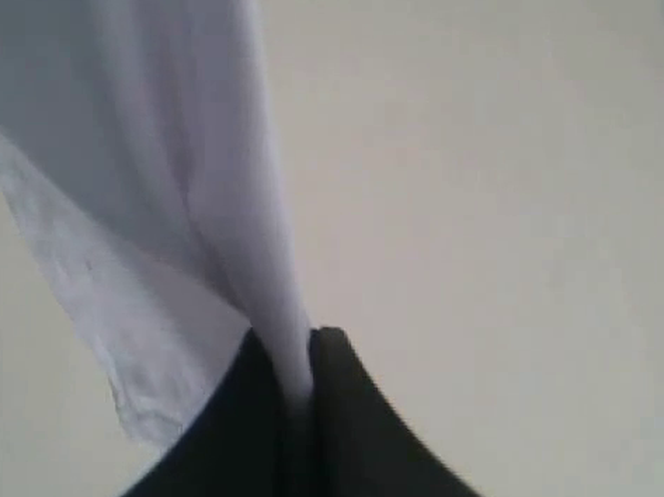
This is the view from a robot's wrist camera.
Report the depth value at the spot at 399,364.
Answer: ~46.1 cm.
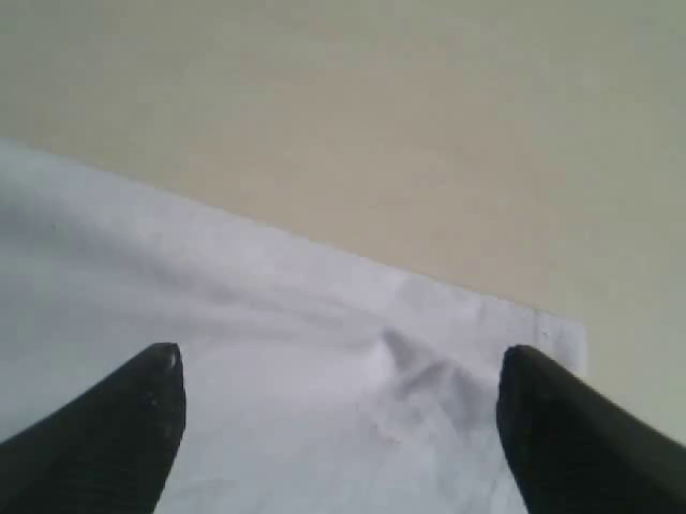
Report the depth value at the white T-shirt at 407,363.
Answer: ~22.1 cm.
